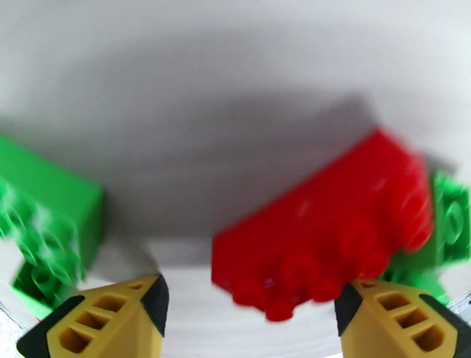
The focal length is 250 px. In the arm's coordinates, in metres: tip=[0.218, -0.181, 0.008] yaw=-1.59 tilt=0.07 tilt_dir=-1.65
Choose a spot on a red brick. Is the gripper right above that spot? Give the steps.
Red brick: pixel (324, 229)
Where the gripper would land: (247, 290)
Gap right in the picture ~ 0.014 m
Gap up in the picture ~ 0.050 m
Picture right, in the arm's axes = (cos(yaw), sin(yaw)) = (cos(-1.59), sin(-1.59)) = (-0.019, -1.000)
Picture up, in the arm's axes = (-sin(yaw), cos(yaw)) = (1.000, -0.019)
Move = gap right * picture right + gap up * picture up = 0.014 * (-0.019, -1.000) + 0.050 * (1.000, -0.019) = (0.050, -0.015) m
Goal = tip + move = (0.218, -0.181) + (0.050, -0.015) = (0.268, -0.196) m
Length of the move = sqrt(0.050**2 + (-0.015)**2) = 0.052 m
Lined up (within 0.02 m)? 0.052 >= 0.02, so no
